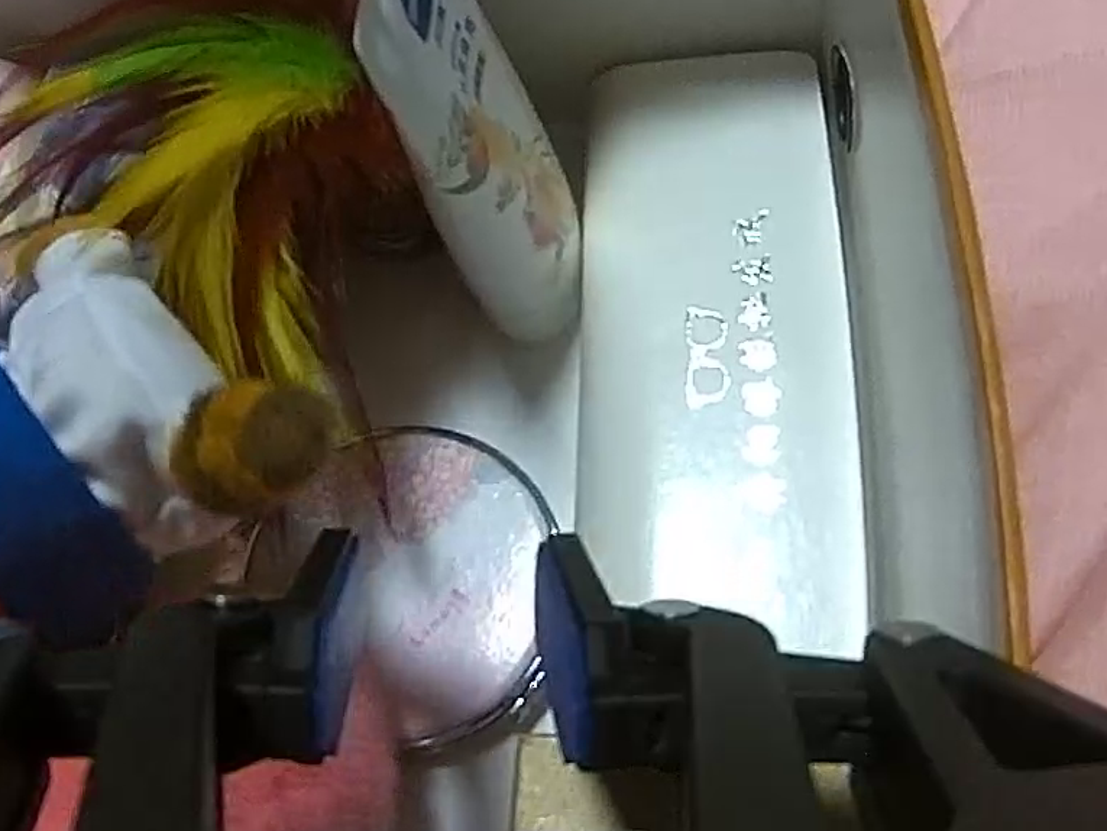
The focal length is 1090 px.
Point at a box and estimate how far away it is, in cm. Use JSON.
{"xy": [908, 13], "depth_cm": 14.4}
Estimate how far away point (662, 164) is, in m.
0.237
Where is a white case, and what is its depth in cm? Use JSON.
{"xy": [732, 340], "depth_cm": 21.2}
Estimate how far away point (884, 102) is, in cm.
17.1
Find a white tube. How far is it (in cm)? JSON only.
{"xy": [472, 138], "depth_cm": 19.9}
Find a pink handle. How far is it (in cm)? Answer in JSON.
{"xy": [457, 559], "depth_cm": 21.3}
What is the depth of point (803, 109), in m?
0.233
